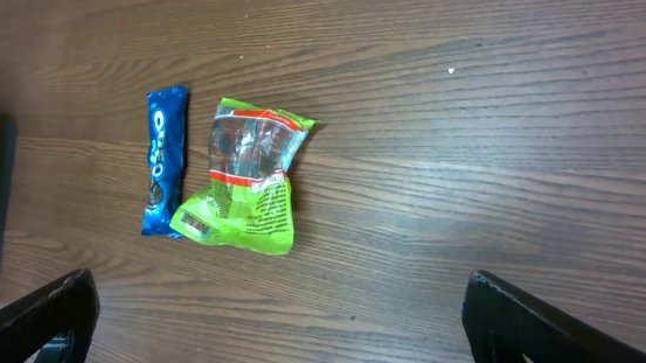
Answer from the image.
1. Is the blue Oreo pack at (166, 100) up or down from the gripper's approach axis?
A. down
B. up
A
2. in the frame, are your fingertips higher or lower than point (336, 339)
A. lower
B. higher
B
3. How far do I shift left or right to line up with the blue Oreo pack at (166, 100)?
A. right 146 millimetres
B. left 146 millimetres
B
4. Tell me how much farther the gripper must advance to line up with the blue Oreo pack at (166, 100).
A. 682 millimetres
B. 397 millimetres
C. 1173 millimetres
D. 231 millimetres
B
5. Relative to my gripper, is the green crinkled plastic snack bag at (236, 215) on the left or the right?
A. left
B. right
A
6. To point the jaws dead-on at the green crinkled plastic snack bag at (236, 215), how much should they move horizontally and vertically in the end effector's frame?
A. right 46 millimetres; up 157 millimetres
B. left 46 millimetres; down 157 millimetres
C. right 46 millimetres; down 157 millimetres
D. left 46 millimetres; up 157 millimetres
B
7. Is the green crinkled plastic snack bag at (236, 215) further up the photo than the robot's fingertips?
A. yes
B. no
A
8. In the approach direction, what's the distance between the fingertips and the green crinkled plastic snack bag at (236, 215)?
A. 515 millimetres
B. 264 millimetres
B
